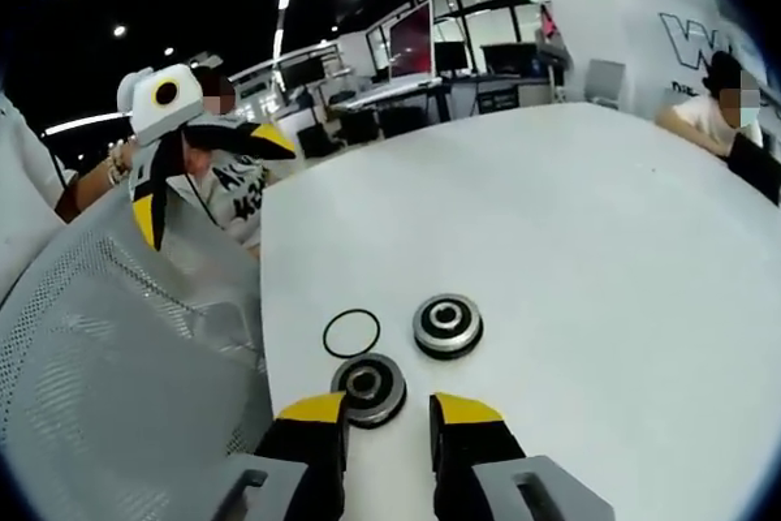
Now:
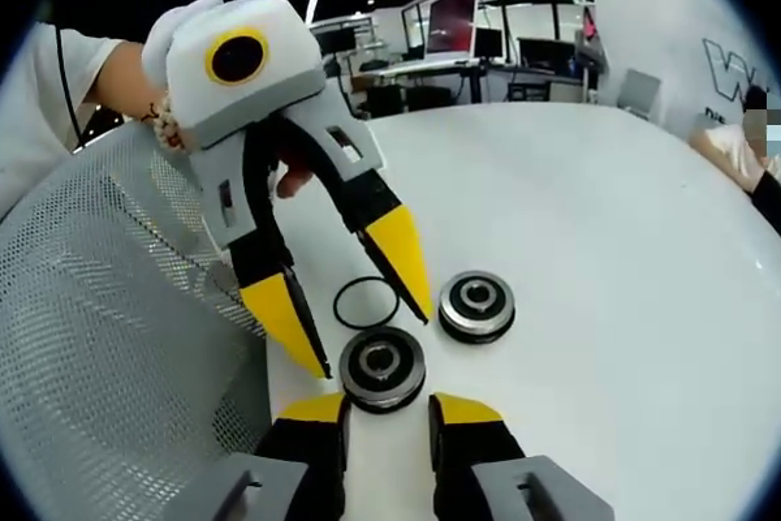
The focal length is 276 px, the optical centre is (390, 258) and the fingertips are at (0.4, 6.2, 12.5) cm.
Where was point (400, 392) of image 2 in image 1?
[385, 408]
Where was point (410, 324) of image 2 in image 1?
[389, 349]
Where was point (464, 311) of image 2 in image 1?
[435, 333]
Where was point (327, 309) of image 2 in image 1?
[318, 342]
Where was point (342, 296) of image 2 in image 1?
[330, 329]
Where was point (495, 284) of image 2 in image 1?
[461, 304]
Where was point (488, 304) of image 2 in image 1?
[456, 323]
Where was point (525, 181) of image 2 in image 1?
[490, 198]
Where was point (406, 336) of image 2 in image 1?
[386, 360]
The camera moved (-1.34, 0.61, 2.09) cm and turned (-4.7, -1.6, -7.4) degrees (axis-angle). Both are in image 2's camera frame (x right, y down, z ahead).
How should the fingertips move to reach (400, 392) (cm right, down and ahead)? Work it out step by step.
In image 1: (385, 408)
Lens distortion: too large to triangulate
Estimated depth ~ 11.3 cm
Right of the camera ~ 0.5 cm
Down from the camera ~ 6.0 cm
From the fingertips = (right, down, depth) - fingertips = (0.5, 6.0, 11.3) - (0.4, 6.2, 12.5) = (0.1, -0.2, -1.2) cm
Between the fingers? yes
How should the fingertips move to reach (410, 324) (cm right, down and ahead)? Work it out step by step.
In image 1: (389, 349)
Lens distortion: too large to triangulate
Estimated depth ~ 15.9 cm
Right of the camera = (x - centre x) * depth / focal length = (410 - 390) * 15.9 / 276 = 1.2 cm
Down from the camera = (y - centre y) * depth / focal length = (324 - 258) * 15.9 / 276 = 3.8 cm
From the fingertips = (right, down, depth) - fingertips = (1.2, 3.8, 15.9) - (0.4, 6.2, 12.5) = (0.8, -2.4, 3.4) cm
Between the fingers? no
